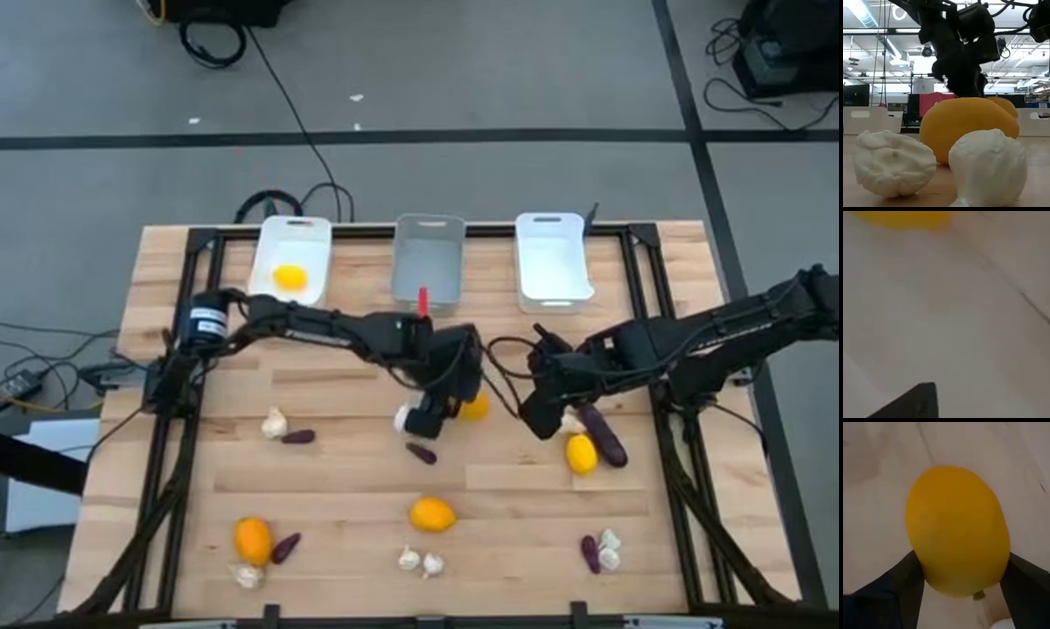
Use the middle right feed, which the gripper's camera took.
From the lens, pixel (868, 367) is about 252 mm away.
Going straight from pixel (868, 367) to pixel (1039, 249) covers 111 mm.
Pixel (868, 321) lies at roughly 251 mm from the camera.
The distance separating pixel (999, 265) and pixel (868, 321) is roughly 77 mm.
